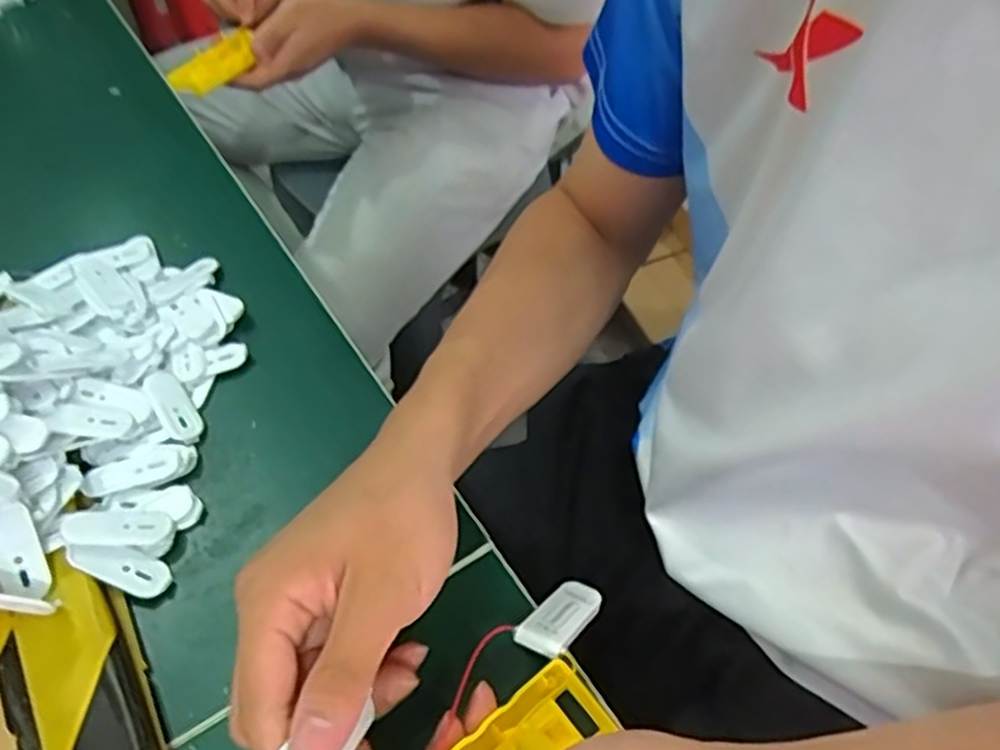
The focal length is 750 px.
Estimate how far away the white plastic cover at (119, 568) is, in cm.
35.0
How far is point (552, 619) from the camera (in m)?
0.327
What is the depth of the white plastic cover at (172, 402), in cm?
41.0
